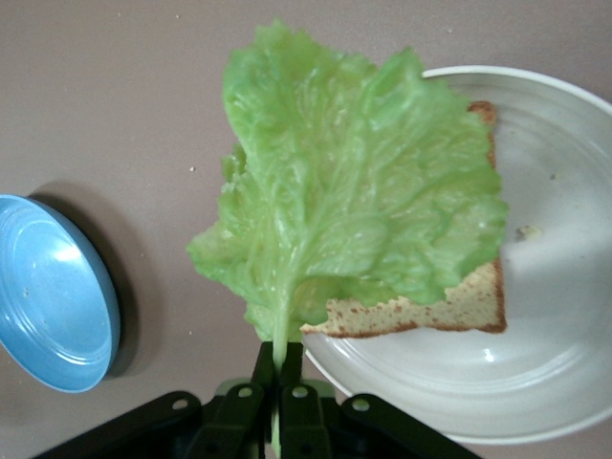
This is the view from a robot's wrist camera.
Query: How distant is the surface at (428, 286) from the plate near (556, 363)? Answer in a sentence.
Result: It's about 11.2 centimetres.
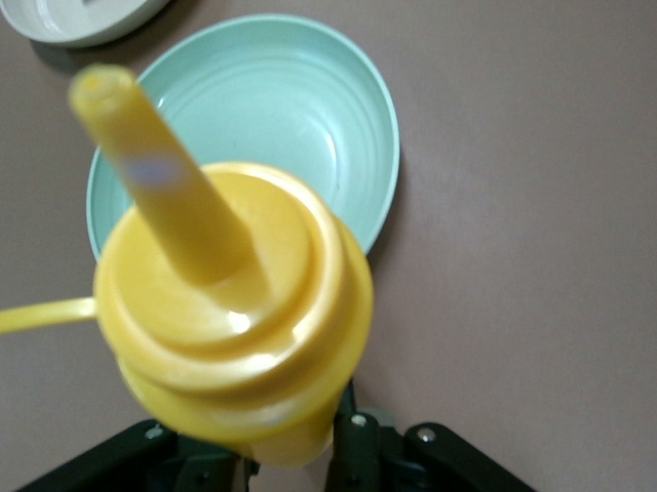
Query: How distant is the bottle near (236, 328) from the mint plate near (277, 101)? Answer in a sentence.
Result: It's about 21.5 centimetres.
